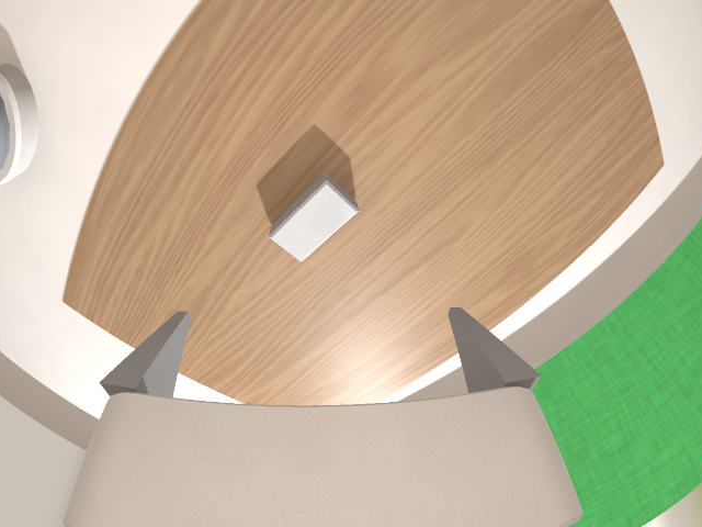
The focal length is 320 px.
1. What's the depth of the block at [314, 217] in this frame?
17.6 centimetres
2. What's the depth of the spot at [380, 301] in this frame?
23.7 centimetres
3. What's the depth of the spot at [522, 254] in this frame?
22.7 centimetres
